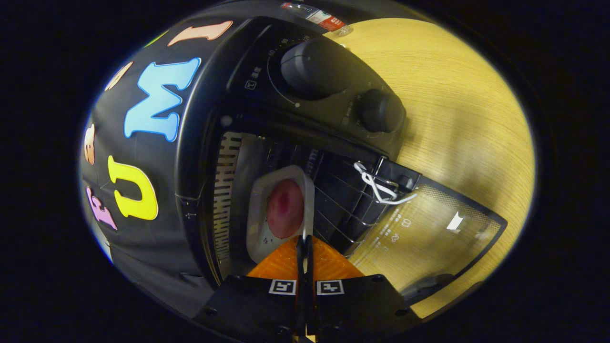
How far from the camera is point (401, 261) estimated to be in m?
0.12

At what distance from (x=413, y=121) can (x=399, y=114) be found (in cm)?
8.0

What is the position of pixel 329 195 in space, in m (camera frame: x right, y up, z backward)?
(0.022, -0.028, -0.172)

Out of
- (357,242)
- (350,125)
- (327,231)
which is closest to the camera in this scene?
(350,125)

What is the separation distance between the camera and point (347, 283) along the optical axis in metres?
0.06

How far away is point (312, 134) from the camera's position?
0.08 m

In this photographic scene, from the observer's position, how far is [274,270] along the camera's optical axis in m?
0.08

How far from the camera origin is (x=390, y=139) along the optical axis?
12.9 cm

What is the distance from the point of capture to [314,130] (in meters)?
0.08

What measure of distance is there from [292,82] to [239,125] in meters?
0.04

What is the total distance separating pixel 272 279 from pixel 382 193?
10.4cm

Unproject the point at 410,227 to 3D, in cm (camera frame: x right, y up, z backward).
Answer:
(10.7, -6.5, -12.8)

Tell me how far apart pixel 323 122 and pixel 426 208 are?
0.14 m

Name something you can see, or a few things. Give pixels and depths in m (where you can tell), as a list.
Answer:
- black toaster oven (238, 71): 0.048 m
- label (319, 16)
- white tray (259, 205)
- wooden table (452, 95)
- white cord (379, 187)
- wire rack (343, 196)

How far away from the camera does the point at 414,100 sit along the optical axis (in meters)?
0.14

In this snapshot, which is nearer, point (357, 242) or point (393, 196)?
point (393, 196)

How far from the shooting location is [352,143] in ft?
0.34

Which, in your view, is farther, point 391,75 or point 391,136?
point 391,75
